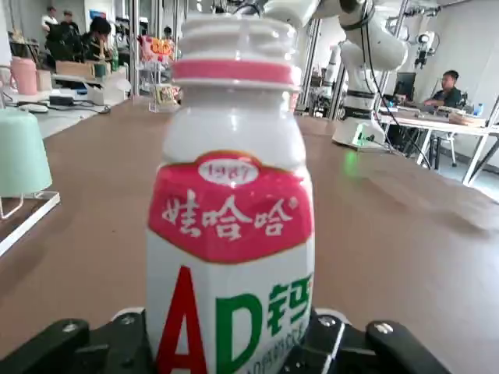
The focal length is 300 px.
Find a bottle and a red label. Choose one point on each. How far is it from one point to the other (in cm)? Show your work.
Bottle: at (231, 229), depth: about 7.9 cm
Red label: at (228, 208), depth: about 7.8 cm
Offset across the image: about 0.6 cm
Depth offset = 7.9 - 7.8 = 0.1 cm
Straight-line distance = sqrt(offset across the image^2 + depth offset^2) = sqrt(0.6^2 + 0.1^2) = 0.6 cm
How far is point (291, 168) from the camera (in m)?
0.09
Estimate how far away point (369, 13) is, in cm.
92.1
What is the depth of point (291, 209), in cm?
8.5
